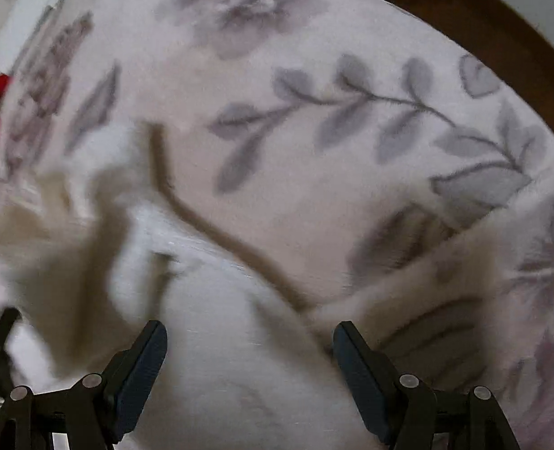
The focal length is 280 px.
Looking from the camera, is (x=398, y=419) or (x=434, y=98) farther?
(x=434, y=98)

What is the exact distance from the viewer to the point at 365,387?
0.077 meters

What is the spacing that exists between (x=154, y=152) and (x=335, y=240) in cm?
17.1

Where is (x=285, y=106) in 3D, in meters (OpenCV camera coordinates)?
(0.007, -0.086, 0.187)

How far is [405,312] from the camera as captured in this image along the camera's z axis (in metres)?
0.152

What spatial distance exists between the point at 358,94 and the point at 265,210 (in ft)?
0.347

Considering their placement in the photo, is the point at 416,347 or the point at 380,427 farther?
the point at 416,347

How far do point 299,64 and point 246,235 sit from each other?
137 mm

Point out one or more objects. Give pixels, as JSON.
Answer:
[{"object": "wooden floor", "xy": [521, 46]}]

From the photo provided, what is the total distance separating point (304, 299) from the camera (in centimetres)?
17.5

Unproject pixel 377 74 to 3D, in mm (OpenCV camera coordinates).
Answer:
(75, -110, 169)

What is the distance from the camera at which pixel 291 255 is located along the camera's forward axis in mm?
184

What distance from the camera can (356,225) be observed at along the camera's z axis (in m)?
0.167

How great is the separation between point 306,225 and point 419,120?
108 millimetres

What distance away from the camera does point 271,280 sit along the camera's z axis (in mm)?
183

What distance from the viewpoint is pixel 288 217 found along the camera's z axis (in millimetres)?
180

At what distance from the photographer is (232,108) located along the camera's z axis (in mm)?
200
